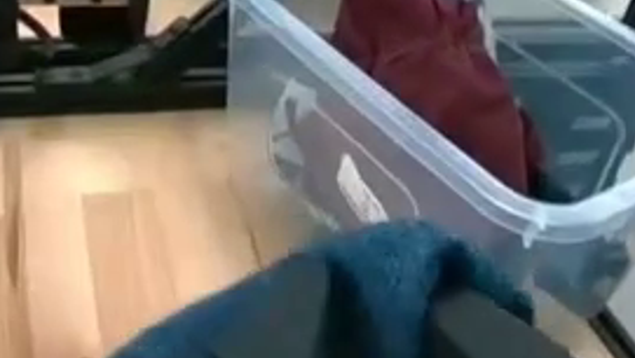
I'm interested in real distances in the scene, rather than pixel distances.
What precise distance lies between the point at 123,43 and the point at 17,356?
0.16 metres

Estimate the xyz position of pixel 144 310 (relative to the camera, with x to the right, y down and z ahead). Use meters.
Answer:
(-0.093, 0.070, 0.406)

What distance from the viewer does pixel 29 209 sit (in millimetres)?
443

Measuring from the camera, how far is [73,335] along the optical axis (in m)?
0.38

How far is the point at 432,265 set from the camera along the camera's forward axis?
0.299 feet

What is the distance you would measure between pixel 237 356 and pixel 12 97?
46.8cm

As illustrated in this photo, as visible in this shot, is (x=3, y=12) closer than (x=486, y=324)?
No

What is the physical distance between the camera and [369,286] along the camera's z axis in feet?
0.29

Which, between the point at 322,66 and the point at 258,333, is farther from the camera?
the point at 322,66

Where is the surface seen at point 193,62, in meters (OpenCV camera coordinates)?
(-0.089, -0.084, 0.536)

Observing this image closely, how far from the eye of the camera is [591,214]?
29.1 cm

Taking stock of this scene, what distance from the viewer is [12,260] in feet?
1.35

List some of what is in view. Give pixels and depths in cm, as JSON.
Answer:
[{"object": "navy cloth", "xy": [373, 272], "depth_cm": 9.0}]

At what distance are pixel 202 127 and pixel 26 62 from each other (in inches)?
4.96

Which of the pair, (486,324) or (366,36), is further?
(366,36)

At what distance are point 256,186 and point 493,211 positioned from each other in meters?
0.21

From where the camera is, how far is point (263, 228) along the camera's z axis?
1.527 feet

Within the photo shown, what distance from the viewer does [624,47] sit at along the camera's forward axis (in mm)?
405
